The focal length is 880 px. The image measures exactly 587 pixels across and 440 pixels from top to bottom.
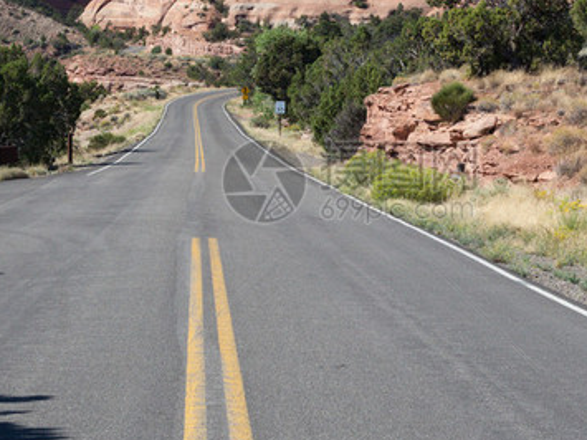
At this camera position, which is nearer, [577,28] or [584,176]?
[584,176]

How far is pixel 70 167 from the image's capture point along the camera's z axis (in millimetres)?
39539

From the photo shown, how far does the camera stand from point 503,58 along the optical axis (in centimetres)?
3456

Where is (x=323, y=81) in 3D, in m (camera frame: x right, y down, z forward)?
(1.78, -8.10, 51.23)

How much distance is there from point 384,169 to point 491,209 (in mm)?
7772

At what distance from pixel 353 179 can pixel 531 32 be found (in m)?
11.5

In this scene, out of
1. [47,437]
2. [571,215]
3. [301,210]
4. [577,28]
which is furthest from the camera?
[577,28]

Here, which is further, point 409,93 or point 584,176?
point 409,93

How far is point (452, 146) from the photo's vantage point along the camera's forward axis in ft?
93.4

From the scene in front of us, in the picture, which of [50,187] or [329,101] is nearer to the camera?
[50,187]

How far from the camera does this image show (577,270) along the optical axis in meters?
12.4

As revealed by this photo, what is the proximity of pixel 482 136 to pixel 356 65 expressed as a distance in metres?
22.9

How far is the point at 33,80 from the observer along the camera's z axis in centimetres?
4516

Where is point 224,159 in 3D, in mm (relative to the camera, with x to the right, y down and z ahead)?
(-3031, -2696, 39141)

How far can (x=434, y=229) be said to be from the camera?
17408 mm

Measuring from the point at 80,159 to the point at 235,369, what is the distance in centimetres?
4176

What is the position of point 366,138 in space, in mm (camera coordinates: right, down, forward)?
(3049, -3418, 36359)

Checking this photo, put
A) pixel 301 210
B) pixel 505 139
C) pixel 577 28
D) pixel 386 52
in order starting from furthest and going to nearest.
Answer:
1. pixel 386 52
2. pixel 577 28
3. pixel 505 139
4. pixel 301 210

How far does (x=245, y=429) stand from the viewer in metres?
5.48

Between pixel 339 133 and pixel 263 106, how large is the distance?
108 feet

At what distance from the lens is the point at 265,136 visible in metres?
55.6

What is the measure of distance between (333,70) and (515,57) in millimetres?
17991

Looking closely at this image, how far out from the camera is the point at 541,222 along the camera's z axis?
53.5 feet
